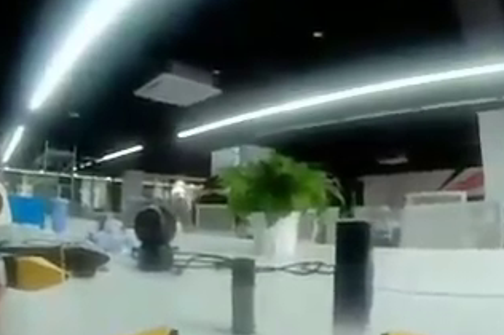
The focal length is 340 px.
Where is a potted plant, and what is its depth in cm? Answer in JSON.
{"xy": [270, 189], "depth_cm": 98.7}
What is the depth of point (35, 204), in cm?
119.2
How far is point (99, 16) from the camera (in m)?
2.561
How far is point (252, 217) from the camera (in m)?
1.036
